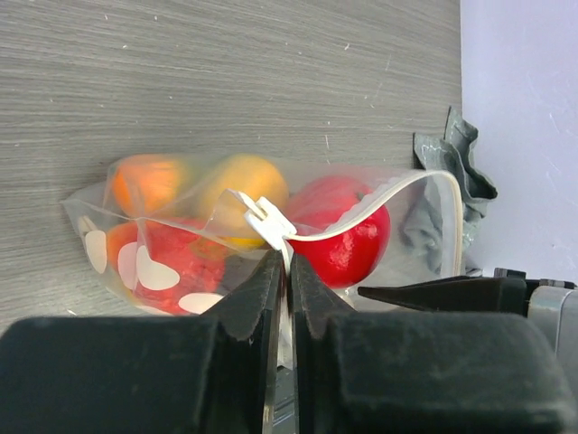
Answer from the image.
> Can you tell if the surface at column 144, row 92 is more than 800 millimeters away from the camera?
no
> How far apart, point to point, are the surface at column 162, row 153 and the surface at column 25, row 165?
105 millimeters
> how much farther is the surface at column 265, row 111 compared to the surface at column 491, row 304
227 millimeters
> distance from camera to the surface at column 34, row 382?
31 millimeters
> What's the range from the camera to the surface at column 162, row 153?
327 millimeters
> In this picture, how far from the camera is the surface at column 247, row 323?
76 millimeters
> What's the 3D distance the surface at column 265, row 111 to the surface at column 144, row 92?
132 millimeters
> How far is the surface at column 25, row 165 from where the picture was taken?
263 millimeters
